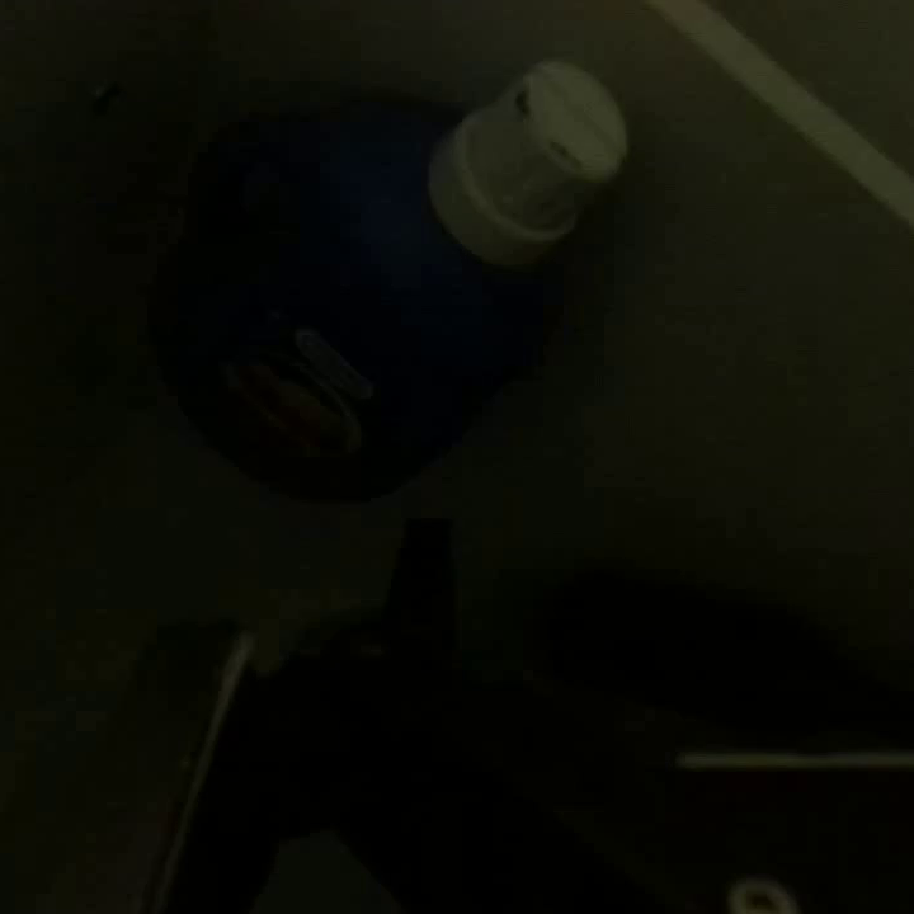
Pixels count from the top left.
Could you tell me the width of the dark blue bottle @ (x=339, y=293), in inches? 3.1 inches
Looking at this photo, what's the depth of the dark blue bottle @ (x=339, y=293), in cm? 16.4 centimetres
